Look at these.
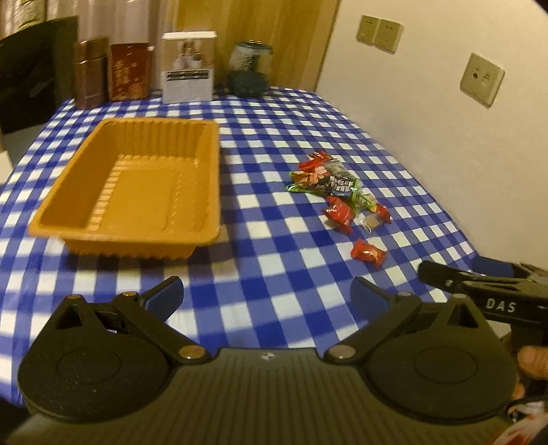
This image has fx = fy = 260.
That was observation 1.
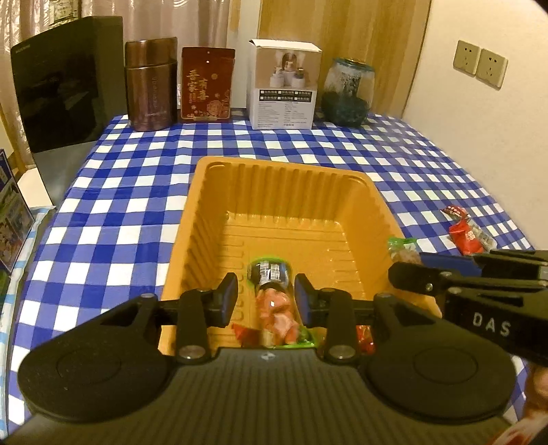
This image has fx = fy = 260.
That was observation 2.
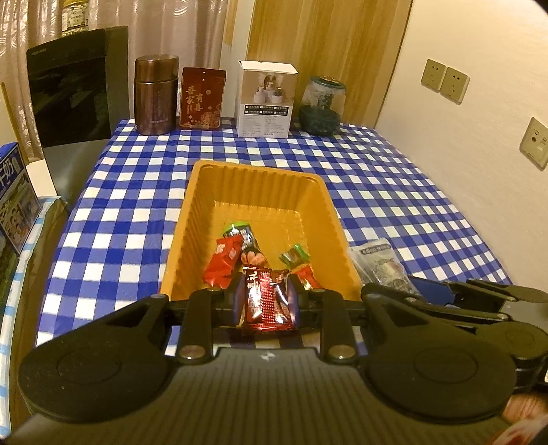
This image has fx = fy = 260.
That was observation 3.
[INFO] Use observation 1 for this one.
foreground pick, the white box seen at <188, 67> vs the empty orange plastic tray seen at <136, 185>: The empty orange plastic tray.
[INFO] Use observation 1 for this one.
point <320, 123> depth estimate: 64.6 centimetres.
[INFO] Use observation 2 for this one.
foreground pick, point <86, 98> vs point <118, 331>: Point <118, 331>.
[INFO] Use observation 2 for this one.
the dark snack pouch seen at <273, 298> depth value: 21.0 centimetres.
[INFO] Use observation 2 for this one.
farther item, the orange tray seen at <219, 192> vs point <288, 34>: Point <288, 34>.
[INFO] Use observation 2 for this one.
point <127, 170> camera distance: 36.4 centimetres.
